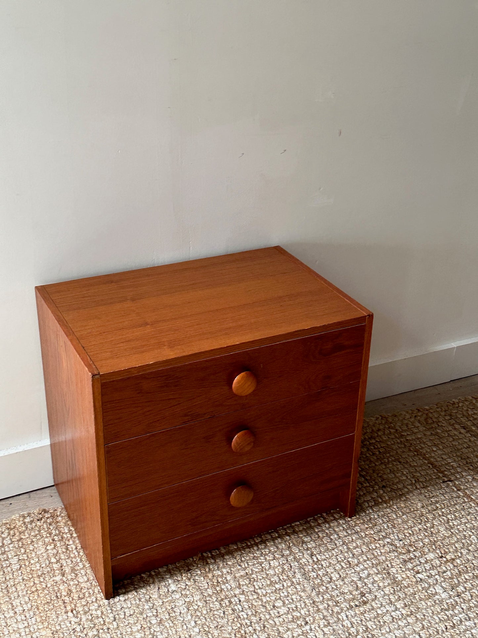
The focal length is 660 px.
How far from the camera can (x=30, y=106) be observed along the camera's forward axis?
119cm

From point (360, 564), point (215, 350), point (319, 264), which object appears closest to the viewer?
point (215, 350)

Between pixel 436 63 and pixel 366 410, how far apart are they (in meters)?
0.90

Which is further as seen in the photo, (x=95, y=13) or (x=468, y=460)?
(x=468, y=460)

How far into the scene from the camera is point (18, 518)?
4.63 feet

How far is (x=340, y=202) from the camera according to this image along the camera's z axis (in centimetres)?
158

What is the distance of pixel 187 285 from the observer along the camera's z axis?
132 cm

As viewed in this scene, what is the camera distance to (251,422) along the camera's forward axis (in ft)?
4.02

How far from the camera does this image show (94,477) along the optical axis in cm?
113

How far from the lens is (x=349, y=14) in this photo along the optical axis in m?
1.40

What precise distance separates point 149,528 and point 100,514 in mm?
110

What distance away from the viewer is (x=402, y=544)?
1.37 meters

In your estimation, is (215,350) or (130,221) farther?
(130,221)

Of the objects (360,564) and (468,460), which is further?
(468,460)

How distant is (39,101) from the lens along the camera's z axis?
1.19 metres

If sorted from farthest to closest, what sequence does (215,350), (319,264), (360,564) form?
(319,264) → (360,564) → (215,350)

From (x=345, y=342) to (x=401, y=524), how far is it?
464mm

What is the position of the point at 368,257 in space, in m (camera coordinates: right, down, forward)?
(0.33, -0.16, 1.67)

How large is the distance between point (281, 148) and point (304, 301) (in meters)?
0.39

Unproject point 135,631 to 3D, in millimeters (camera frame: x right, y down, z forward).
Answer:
(-184, 556, 1169)

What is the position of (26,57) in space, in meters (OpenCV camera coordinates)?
(-0.37, -0.46, 1.15)

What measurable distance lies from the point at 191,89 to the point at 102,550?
2.95 feet

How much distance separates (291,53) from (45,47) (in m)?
0.51
